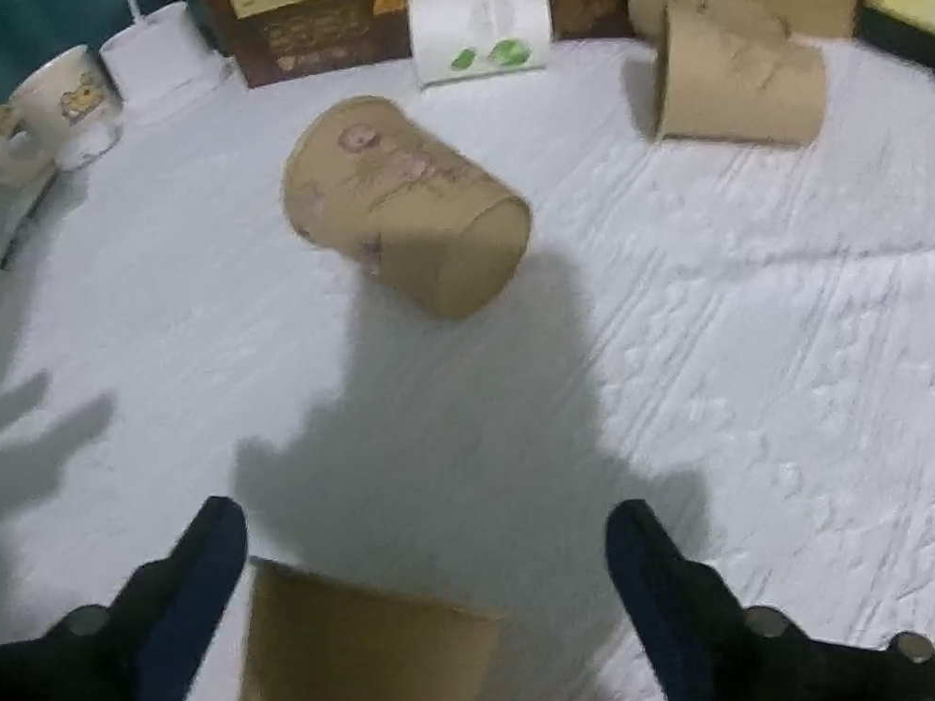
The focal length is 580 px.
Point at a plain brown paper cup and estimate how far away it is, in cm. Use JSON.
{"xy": [374, 189], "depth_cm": 20.5}
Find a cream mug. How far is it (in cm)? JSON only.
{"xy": [57, 118], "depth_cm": 42.3}
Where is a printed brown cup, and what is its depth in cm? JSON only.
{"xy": [728, 83], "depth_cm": 21.2}
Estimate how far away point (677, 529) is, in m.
0.163
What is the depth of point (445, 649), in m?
0.091
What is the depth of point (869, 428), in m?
0.157
